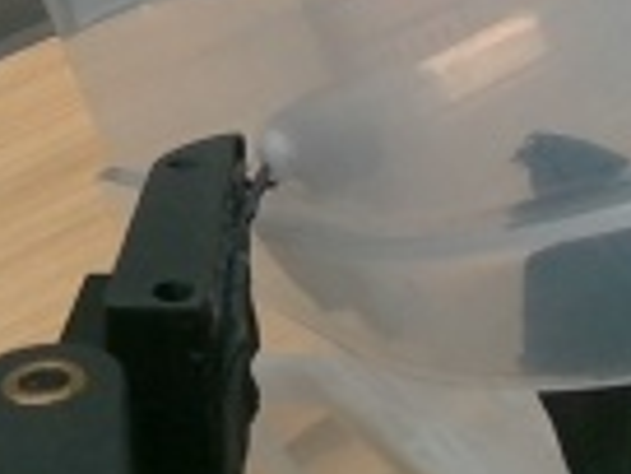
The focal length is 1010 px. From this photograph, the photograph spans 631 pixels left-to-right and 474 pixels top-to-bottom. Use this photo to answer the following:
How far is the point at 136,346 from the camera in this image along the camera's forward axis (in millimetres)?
78

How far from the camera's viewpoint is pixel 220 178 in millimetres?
99

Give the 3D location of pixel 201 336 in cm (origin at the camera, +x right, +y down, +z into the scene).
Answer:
(-0.9, 0.7, 7.8)

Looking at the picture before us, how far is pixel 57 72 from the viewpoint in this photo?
46.2 centimetres

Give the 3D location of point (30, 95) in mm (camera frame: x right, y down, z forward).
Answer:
(-130, -65, 450)

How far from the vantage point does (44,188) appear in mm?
403

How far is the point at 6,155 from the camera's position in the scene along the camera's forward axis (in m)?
0.420

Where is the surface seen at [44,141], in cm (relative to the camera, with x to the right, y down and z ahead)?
(-11.6, -4.1, 42.4)

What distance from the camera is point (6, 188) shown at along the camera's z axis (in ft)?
1.330

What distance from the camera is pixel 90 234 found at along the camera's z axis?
1.245 feet

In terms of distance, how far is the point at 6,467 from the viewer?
0.211 feet

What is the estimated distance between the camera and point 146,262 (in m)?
0.084
